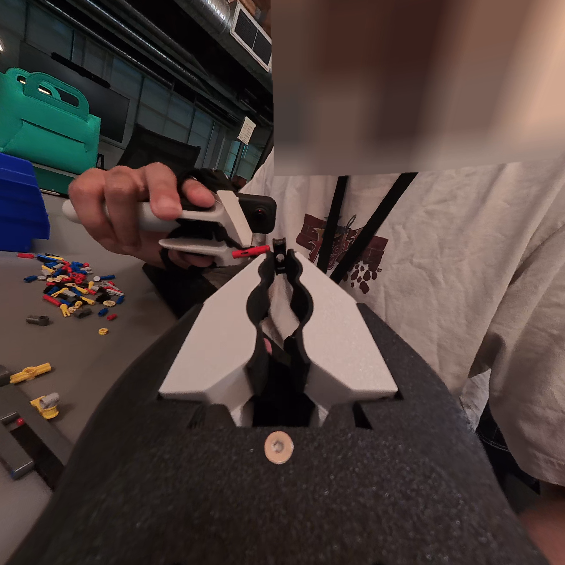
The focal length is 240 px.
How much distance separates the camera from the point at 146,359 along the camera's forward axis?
0.07m

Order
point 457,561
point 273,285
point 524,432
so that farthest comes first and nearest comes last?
1. point 273,285
2. point 524,432
3. point 457,561

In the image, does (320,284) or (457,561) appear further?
(320,284)

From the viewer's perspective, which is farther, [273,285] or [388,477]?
[273,285]

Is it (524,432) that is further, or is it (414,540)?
(524,432)

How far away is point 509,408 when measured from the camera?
0.733 ft

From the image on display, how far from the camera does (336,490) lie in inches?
1.72

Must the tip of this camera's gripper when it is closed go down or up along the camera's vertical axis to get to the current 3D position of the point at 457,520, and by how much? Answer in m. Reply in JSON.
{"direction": "down", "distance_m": 0.055}

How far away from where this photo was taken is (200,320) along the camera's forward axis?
0.287 ft

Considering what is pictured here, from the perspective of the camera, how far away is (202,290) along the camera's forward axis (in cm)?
40.0

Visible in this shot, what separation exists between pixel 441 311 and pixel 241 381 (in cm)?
25.4

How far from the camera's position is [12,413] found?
0.16m

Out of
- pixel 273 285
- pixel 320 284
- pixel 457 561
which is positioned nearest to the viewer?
pixel 457 561

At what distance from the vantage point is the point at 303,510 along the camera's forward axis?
0.04m

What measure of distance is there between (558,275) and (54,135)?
1481 mm

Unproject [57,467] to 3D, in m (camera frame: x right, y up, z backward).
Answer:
(-0.135, -0.111, -0.142)

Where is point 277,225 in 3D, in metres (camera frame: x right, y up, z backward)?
(-0.009, 0.099, -0.413)

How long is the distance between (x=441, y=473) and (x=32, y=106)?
4.673 feet

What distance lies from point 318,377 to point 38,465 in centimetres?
18.9

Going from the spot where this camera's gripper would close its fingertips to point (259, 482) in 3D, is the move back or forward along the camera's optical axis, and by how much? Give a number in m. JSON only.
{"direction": "back", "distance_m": 0.108}

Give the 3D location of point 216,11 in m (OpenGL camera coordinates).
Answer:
(-0.758, 3.125, -2.731)

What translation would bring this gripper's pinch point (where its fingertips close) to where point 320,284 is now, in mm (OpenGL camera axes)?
(17, -15, 45)

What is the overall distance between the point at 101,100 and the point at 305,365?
6437mm

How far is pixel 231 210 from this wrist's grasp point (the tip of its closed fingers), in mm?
51

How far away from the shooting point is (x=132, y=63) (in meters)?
4.78

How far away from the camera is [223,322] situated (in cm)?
8.6

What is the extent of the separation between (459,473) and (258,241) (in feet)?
1.42
